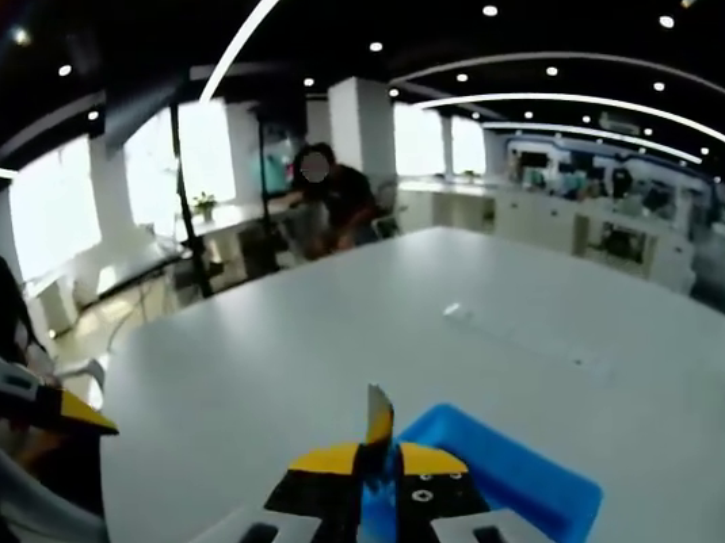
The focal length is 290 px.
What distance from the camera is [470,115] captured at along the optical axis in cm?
485.6

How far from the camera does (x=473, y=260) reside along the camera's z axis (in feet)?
2.359

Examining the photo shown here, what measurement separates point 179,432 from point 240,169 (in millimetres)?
4088

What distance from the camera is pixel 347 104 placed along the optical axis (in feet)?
10.390

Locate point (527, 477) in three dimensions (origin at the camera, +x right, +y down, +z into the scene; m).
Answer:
(0.134, 0.165, 0.157)

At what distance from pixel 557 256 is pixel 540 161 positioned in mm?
4058

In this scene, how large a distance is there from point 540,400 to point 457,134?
567.7cm

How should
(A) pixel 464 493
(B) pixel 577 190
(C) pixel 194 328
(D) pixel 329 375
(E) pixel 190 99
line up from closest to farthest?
(A) pixel 464 493
(D) pixel 329 375
(C) pixel 194 328
(E) pixel 190 99
(B) pixel 577 190

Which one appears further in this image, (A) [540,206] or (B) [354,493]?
(A) [540,206]

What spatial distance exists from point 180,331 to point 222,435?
312 mm

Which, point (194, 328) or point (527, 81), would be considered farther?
point (527, 81)

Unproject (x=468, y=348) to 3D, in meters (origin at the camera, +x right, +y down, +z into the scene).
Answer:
(0.151, 0.109, 0.377)

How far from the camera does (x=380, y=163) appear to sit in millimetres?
3526

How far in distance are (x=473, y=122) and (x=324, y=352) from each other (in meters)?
6.028

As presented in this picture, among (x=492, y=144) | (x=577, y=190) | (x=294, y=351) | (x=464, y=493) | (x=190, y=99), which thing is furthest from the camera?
(x=492, y=144)

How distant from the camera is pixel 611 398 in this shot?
229 millimetres

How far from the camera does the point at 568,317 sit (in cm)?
41.7

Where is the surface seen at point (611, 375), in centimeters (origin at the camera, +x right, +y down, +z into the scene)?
(35.0, 13.8, 26.5)

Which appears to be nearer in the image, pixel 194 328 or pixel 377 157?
pixel 194 328

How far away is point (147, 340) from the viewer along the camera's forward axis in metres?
0.451

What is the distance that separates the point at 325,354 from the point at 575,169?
5353mm

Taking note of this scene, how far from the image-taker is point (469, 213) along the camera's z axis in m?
3.145

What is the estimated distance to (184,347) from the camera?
42.5 cm
